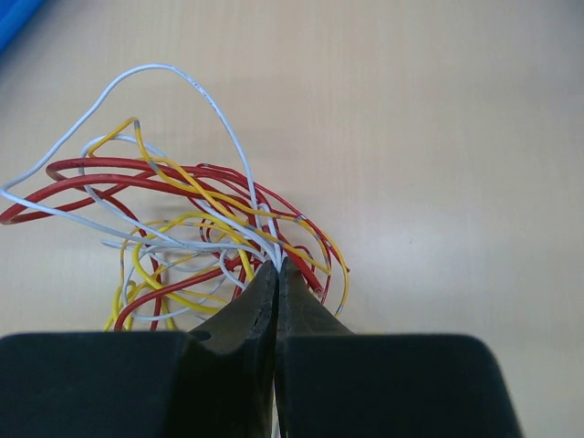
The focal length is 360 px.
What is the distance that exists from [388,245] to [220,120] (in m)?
0.129

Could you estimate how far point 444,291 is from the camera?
0.679 ft

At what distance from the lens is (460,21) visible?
9.10 inches

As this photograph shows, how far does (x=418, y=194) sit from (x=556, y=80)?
0.115 metres

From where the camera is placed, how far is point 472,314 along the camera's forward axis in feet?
0.671

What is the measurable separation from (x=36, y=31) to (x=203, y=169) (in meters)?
0.183

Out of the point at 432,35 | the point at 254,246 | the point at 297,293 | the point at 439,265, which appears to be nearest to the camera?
the point at 297,293

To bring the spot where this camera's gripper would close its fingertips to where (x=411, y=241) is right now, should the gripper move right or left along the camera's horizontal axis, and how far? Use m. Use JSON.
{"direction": "right", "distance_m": 0.075}

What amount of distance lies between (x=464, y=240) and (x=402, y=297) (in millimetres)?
50

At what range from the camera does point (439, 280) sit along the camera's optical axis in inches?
8.19

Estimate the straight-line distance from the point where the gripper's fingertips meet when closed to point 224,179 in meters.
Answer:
0.057

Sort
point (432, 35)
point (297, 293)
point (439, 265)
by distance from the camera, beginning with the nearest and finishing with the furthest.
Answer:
point (297, 293) → point (439, 265) → point (432, 35)

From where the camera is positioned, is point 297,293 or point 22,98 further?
point 22,98

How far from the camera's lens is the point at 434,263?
21.0 centimetres

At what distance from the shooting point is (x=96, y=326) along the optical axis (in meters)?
0.211

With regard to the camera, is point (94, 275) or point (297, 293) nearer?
point (297, 293)

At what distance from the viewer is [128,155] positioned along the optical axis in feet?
0.744

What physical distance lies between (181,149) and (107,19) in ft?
0.353

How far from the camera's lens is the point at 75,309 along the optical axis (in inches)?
8.38

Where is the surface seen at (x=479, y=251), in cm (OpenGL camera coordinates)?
(10.9, -1.7, -21.0)

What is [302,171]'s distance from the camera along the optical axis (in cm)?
22.0

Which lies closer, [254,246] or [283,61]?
[254,246]

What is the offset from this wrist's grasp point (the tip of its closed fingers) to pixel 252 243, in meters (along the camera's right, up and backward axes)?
(-0.014, 0.009, -0.018)

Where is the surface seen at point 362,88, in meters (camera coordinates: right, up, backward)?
(0.043, 0.084, -0.227)

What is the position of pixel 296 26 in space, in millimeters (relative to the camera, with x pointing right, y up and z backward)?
(1, 127, -234)

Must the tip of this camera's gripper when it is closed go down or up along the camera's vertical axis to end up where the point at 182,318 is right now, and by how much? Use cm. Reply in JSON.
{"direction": "down", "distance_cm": 3.7}

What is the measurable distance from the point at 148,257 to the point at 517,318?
0.216 metres
